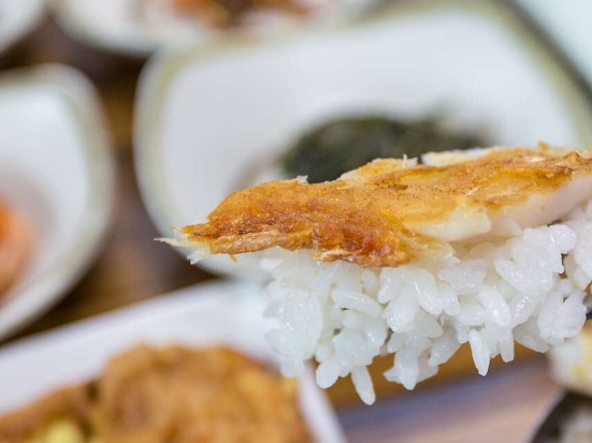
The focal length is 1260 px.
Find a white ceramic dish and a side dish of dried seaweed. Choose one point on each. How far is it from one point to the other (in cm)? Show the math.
White ceramic dish: at (334, 80), depth ~ 37.2 cm
Side dish of dried seaweed: at (371, 144), depth ~ 34.9 cm
Offset in the image plane ~ 2.4 cm
Depth offset = 37.2 - 34.9 = 2.3 cm
Straight-line distance = sqrt(offset in the image plane**2 + depth offset**2) = sqrt(2.4**2 + 2.3**2) = 3.3 cm
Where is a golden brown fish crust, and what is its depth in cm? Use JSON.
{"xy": [399, 203], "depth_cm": 20.8}
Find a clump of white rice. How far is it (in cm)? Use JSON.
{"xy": [457, 296], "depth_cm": 20.9}
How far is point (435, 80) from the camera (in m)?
0.37
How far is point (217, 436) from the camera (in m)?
0.26
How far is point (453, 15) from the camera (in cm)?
37.2
